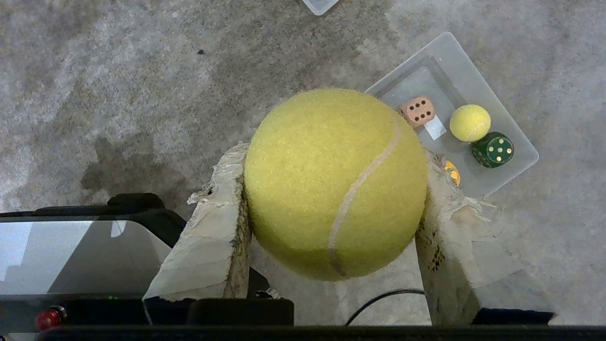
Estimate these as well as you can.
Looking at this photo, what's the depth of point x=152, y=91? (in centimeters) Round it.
60 centimeters.
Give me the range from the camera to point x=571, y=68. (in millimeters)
562 millimeters.
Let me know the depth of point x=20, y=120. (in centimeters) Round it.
62 centimeters.
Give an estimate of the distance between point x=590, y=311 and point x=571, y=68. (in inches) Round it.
19 inches.
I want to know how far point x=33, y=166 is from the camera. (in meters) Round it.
0.63 meters.
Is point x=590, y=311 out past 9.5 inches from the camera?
Yes.
